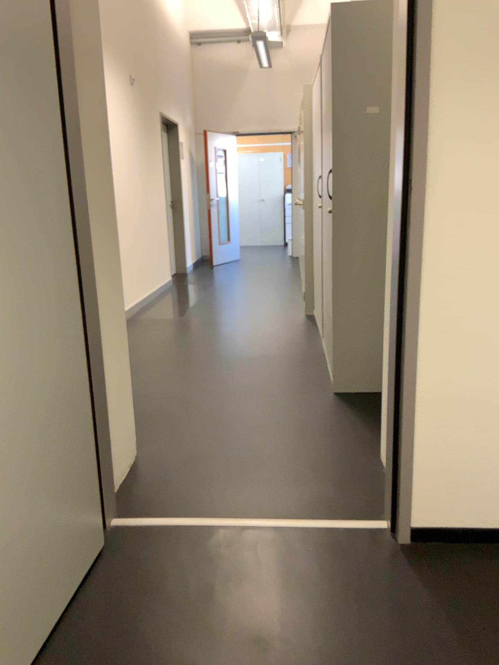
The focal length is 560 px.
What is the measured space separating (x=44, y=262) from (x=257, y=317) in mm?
3520

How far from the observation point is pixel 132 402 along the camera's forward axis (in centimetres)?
293

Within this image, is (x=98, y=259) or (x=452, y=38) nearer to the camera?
(x=452, y=38)

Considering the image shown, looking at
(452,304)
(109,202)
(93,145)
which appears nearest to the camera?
(452,304)

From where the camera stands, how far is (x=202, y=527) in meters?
1.79

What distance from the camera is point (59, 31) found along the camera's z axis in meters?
1.50

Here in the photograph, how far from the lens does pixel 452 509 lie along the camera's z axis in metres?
1.67

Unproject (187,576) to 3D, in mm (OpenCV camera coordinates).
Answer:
(-171, 704, 1561)

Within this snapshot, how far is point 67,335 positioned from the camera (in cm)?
147

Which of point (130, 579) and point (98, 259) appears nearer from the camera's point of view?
point (130, 579)

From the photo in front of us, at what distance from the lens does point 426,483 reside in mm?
1656

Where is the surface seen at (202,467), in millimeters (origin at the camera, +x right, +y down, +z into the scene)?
(-179, 559, 2191)

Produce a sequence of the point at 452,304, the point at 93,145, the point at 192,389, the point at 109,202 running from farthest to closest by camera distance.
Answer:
1. the point at 192,389
2. the point at 109,202
3. the point at 93,145
4. the point at 452,304

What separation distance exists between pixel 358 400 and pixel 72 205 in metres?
1.83

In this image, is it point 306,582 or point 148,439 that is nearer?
point 306,582

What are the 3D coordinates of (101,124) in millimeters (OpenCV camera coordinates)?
(-504, -688, 1915)

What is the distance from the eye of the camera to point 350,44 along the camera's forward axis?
2.60 metres

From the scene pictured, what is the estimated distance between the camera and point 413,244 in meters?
1.50

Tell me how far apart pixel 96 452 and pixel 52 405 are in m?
0.38

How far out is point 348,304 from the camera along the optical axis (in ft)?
9.43

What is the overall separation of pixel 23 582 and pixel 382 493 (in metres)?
1.17

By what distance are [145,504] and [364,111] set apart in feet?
6.50

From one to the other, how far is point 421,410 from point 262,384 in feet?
5.31
